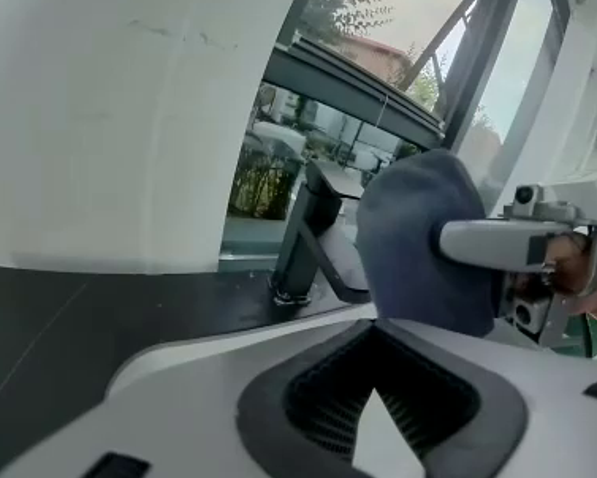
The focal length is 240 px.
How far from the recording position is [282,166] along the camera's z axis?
30.00 inches

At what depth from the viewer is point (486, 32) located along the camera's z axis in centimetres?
52.8

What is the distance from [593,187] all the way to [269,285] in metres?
0.366

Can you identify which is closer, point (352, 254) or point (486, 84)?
point (352, 254)

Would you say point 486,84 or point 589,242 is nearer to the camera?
point 589,242

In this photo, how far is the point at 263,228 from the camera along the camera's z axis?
0.928 m

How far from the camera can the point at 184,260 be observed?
33.9 centimetres

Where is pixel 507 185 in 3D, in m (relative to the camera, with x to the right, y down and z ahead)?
(1.333, -0.319, 1.133)

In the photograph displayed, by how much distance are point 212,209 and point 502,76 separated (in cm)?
142.1

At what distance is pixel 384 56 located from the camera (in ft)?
1.951

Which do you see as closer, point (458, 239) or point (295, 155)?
point (458, 239)

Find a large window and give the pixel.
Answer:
(387, 40)

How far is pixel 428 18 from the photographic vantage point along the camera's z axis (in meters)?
0.542

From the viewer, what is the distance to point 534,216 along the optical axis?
0.447 ft

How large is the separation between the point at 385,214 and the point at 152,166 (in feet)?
0.851

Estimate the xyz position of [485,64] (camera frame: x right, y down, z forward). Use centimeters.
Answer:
(67.5, -67.2, 57.3)

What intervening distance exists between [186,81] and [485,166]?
5.558ft

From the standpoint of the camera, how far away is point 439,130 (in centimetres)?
74.1
